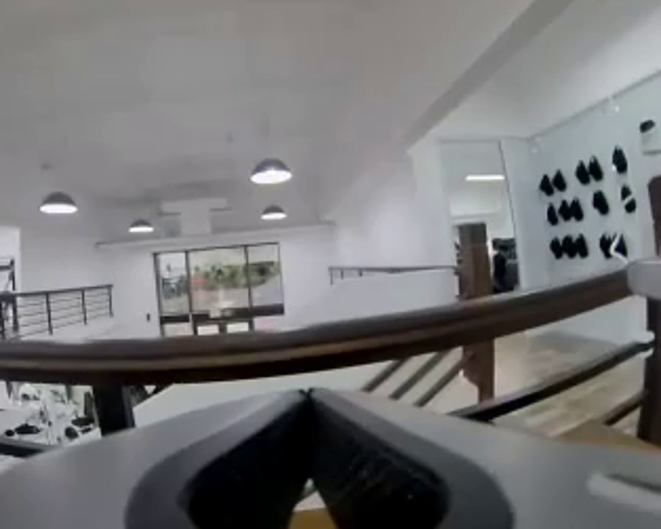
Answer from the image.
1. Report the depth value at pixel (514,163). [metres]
3.37
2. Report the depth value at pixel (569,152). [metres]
2.88
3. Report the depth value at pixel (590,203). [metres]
2.73
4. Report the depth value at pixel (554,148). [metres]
3.07
